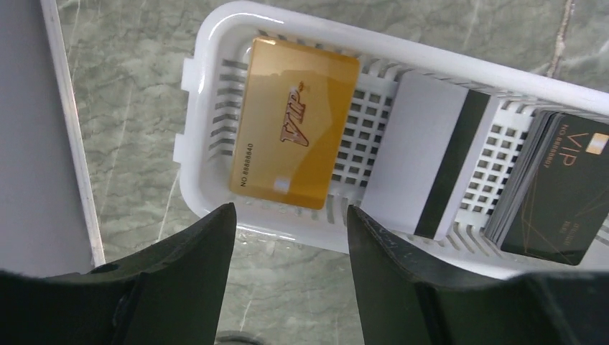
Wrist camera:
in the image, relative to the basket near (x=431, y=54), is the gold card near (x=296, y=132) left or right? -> left
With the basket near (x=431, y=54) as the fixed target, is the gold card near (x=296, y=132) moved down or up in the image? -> up
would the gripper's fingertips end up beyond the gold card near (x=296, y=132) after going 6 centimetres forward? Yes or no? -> yes
